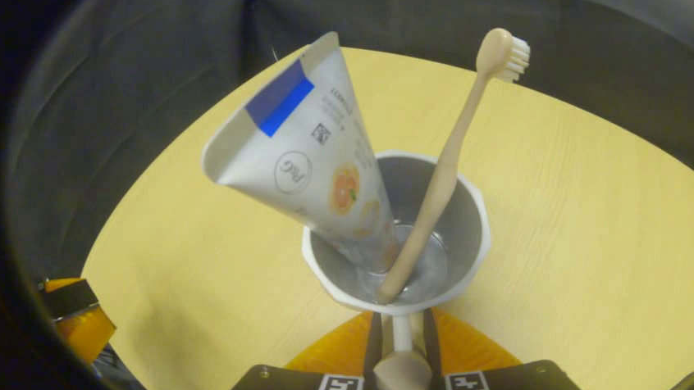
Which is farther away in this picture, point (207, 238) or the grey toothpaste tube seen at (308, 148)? point (207, 238)
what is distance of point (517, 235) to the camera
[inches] about 7.5 in
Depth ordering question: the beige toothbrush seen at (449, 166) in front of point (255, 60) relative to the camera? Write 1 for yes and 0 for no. 1
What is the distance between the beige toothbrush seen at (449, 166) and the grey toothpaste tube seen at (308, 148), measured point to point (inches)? about 2.5 in
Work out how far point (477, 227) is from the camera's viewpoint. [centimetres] about 9.9 cm
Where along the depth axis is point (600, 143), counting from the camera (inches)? about 8.2 in
